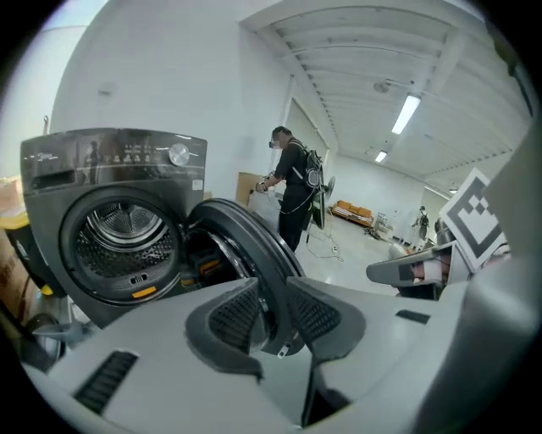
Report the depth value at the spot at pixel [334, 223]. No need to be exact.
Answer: Roughly 399 centimeters
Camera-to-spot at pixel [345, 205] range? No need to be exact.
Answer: Roughly 476 centimeters
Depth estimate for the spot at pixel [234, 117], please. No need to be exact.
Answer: Roughly 109 centimeters
